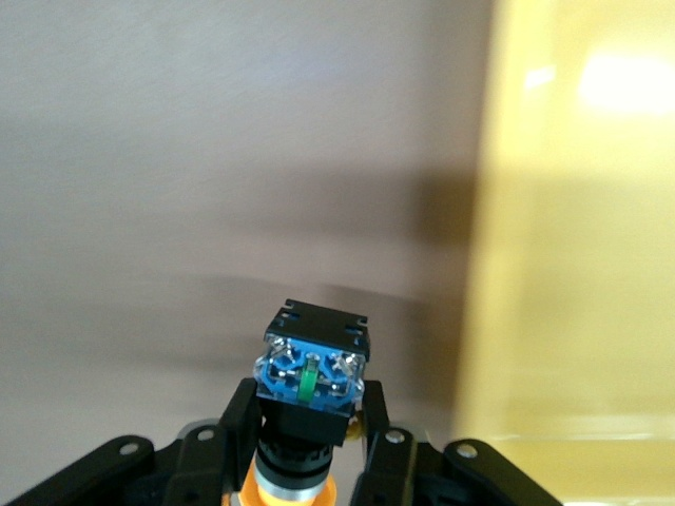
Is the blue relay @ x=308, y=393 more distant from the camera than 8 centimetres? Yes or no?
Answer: Yes
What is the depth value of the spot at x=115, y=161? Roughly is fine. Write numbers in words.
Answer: Eighteen centimetres
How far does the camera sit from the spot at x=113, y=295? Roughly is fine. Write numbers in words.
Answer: Nineteen centimetres
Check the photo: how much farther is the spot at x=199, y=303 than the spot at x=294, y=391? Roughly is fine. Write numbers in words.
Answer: Six centimetres
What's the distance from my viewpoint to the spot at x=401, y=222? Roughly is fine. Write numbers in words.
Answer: Eighteen centimetres
